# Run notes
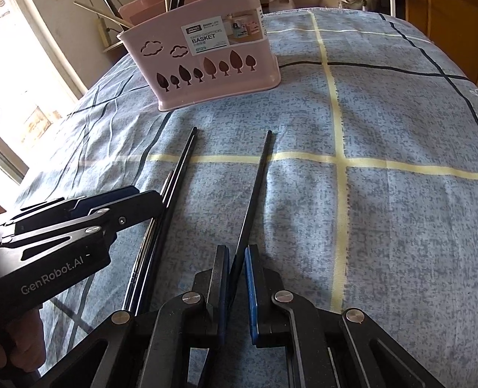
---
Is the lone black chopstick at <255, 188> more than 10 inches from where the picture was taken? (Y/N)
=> N
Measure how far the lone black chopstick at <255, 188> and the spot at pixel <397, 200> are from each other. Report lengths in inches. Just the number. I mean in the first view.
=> 4
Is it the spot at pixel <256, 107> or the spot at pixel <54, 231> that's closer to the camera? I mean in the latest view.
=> spot at pixel <54, 231>
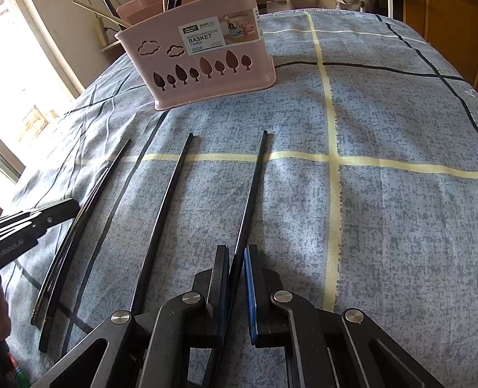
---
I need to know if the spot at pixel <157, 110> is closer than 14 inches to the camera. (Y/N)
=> Y
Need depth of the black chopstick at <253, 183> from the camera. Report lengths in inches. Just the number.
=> 6
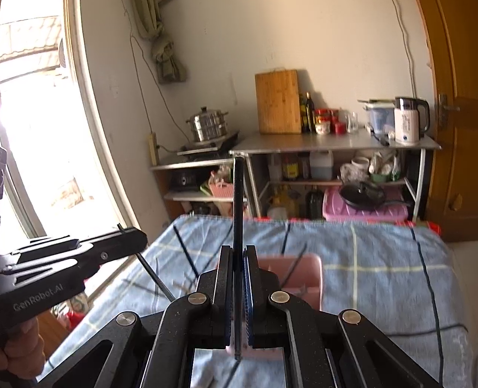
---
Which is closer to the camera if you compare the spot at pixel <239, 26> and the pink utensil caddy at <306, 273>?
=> pink utensil caddy at <306, 273>
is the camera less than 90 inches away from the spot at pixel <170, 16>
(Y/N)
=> Y
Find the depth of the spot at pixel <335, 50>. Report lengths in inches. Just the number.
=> 47
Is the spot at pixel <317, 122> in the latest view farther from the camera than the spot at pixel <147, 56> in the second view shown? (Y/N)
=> Y
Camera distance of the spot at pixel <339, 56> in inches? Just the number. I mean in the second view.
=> 9
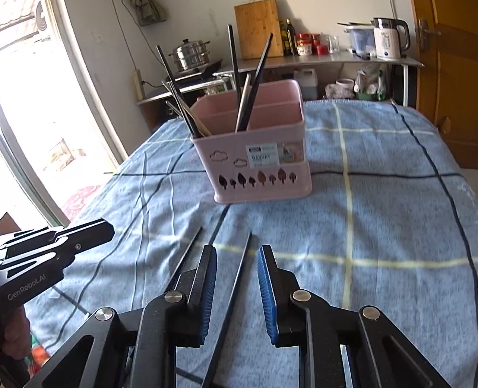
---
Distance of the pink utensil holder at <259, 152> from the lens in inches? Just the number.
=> 11
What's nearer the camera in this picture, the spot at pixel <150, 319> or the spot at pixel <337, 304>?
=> spot at pixel <150, 319>
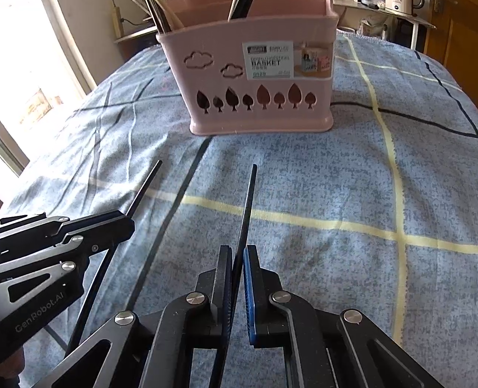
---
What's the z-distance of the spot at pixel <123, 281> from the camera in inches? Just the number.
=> 6
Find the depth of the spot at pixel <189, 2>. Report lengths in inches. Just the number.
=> 7
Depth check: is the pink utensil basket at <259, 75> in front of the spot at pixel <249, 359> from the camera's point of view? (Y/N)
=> N
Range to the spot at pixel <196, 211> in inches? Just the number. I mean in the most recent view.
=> 7
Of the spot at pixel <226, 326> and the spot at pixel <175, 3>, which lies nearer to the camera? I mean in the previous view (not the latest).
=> spot at pixel <226, 326>
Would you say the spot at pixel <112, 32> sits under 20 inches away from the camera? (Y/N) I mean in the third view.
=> N
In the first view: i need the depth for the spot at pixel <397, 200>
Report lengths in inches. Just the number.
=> 5
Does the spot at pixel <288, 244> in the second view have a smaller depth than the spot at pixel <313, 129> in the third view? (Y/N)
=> Y
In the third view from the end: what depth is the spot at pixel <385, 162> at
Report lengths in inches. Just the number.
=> 51
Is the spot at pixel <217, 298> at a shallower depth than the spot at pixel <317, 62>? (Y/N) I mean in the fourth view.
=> Y
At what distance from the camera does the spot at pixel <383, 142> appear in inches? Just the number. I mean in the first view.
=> 6
